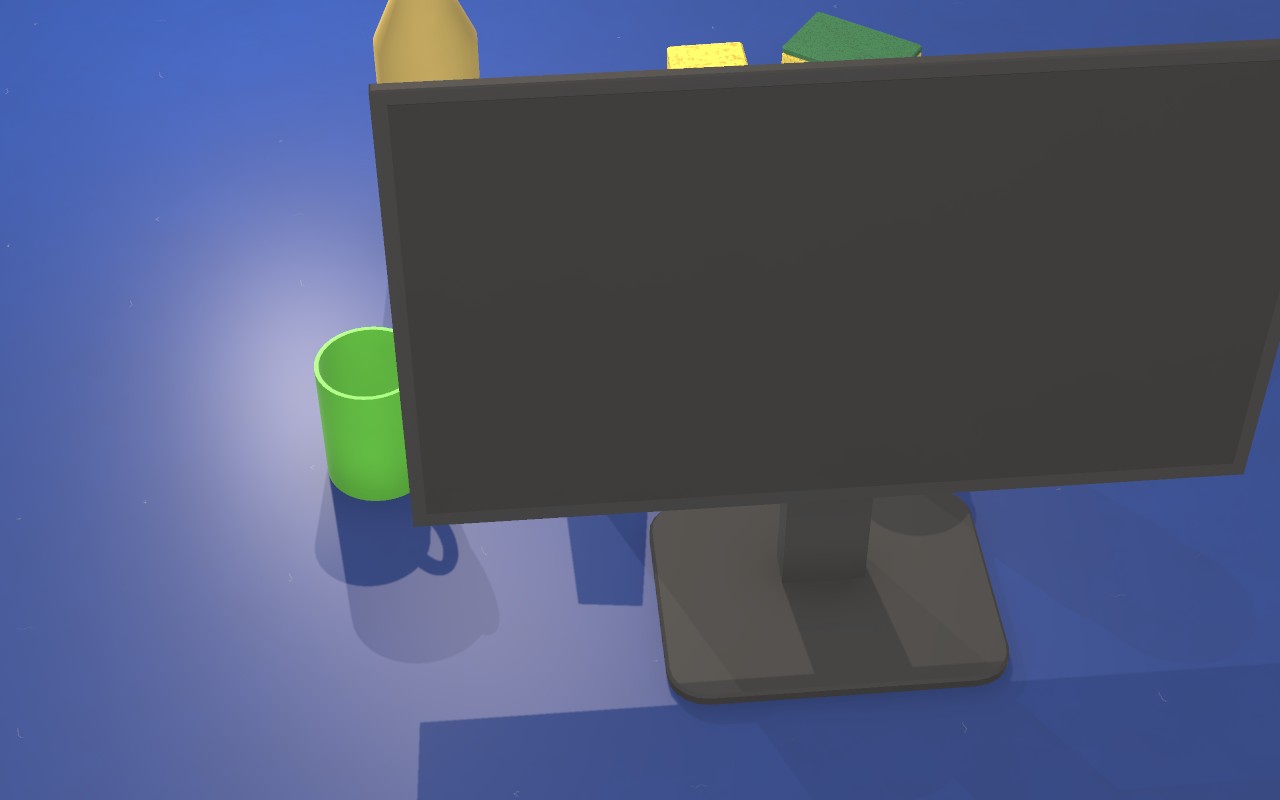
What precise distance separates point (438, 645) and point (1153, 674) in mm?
458

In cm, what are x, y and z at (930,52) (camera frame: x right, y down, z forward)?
(25.5, -30.5, 187.9)

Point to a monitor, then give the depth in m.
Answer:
(829, 323), 1.243 m

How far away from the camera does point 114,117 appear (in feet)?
5.929

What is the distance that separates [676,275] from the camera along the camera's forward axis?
1208 millimetres

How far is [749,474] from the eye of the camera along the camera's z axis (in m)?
1.323

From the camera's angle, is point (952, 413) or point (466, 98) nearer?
point (466, 98)

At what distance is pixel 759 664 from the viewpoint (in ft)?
4.457

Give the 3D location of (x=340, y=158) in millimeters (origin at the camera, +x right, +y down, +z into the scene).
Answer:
(-247, -199, 1765)

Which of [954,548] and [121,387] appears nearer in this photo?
[954,548]

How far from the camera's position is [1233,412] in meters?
1.323

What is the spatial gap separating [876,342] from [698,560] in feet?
0.787

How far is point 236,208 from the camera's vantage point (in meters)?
1.716

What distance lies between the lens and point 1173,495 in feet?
4.863

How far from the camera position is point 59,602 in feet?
4.624

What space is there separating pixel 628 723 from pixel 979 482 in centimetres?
26.7

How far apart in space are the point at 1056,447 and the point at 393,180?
1.495ft

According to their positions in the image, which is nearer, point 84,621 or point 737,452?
point 737,452
